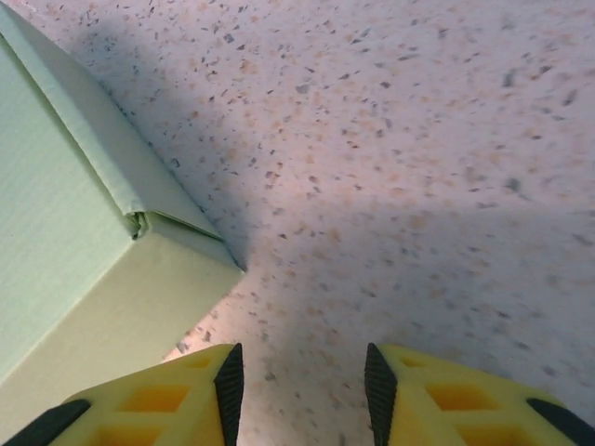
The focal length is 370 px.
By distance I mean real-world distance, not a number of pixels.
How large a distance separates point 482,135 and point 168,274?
0.095 metres

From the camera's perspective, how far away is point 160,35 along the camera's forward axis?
0.150m

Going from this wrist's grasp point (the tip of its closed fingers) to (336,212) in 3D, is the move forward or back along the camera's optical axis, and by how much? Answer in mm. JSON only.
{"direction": "forward", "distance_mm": 18}

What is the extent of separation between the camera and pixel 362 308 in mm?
103

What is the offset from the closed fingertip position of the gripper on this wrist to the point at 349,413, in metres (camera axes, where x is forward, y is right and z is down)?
(0.006, 0.012, 0.017)

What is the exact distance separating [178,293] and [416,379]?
0.066 metres

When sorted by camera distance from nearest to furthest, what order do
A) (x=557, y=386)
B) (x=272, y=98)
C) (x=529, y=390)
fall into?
(x=529, y=390), (x=557, y=386), (x=272, y=98)

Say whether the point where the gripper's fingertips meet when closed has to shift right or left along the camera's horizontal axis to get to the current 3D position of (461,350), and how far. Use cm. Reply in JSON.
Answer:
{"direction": "right", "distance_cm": 4.1}

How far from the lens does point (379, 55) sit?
0.117 metres

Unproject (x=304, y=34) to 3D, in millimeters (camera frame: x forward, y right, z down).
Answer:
(128, 2, -68)

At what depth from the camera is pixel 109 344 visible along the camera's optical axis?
99mm

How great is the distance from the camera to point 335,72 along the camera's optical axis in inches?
4.76

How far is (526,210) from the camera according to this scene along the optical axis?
9.5 centimetres

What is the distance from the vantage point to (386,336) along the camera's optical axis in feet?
0.328

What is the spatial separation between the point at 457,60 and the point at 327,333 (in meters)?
0.090

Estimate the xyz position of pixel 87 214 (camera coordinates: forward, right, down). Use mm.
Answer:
(88, -51, -3)

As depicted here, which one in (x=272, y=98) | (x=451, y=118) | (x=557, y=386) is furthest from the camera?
(x=272, y=98)

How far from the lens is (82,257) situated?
0.281 feet

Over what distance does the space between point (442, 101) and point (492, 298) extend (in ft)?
0.191

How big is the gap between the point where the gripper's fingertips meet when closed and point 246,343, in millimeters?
26

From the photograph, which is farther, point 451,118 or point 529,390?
point 451,118

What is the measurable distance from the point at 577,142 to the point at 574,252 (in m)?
0.029

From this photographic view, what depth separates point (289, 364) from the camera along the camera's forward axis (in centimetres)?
10.7

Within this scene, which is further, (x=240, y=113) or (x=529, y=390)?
(x=240, y=113)

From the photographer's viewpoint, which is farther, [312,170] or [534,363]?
[312,170]

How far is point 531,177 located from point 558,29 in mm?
44

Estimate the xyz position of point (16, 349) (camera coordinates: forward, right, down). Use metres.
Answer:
(0.086, -0.068, 0.030)
